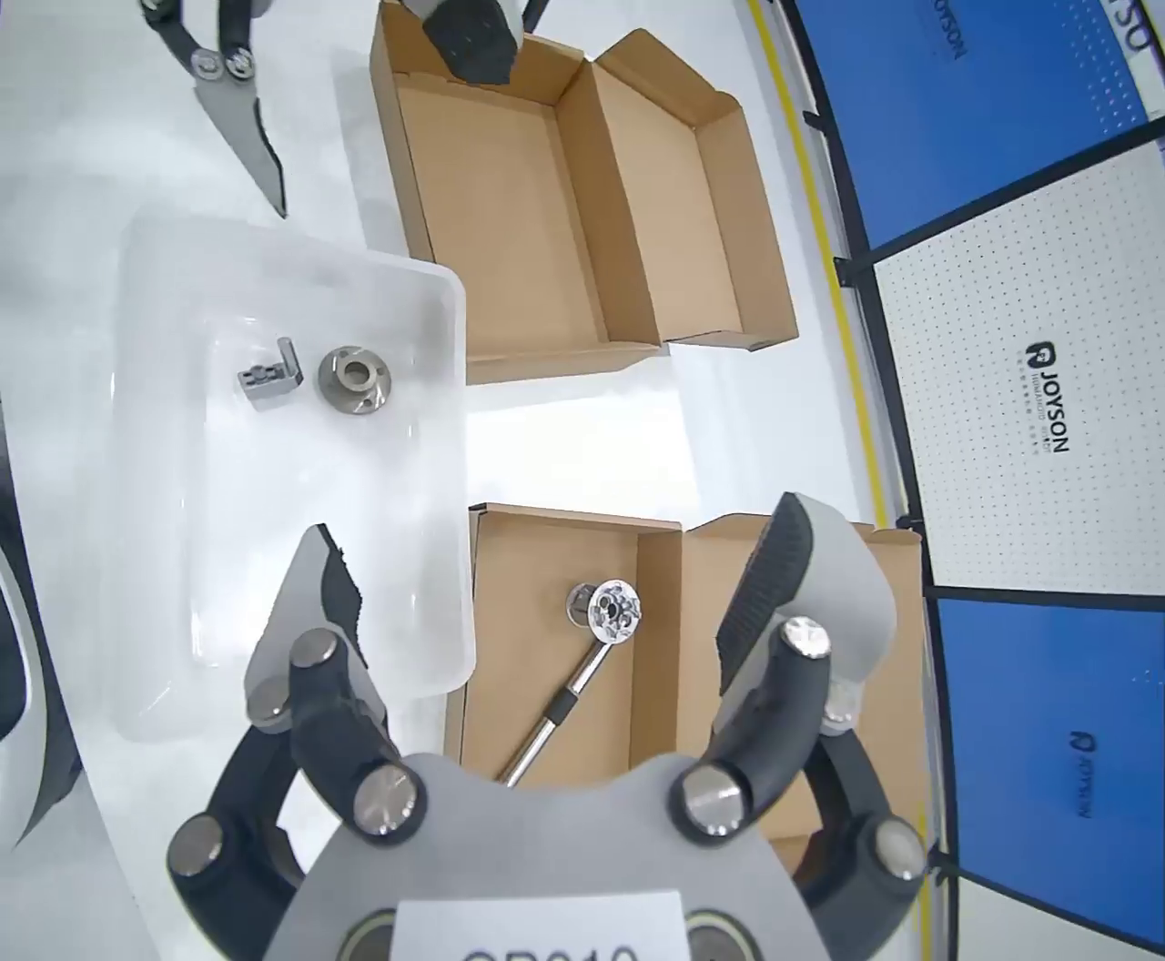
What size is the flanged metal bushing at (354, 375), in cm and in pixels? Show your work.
Physical size ~ 5.5 cm
Opposite edges: (354, 346), (354, 414)
Size in pixels = 414 - 346 = 68 px
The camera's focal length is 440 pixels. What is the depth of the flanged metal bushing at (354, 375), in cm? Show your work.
Distance = focal length * physical size / size in pixels = 440 * 5.5 / 68 = 35.6 cm
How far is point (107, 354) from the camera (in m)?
0.284
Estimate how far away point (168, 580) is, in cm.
29.1
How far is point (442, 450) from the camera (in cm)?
34.8
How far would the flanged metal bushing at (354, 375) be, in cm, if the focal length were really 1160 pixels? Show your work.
Distance = focal length * physical size / size in pixels = 1160 * 5.5 / 68 = 93.8 cm
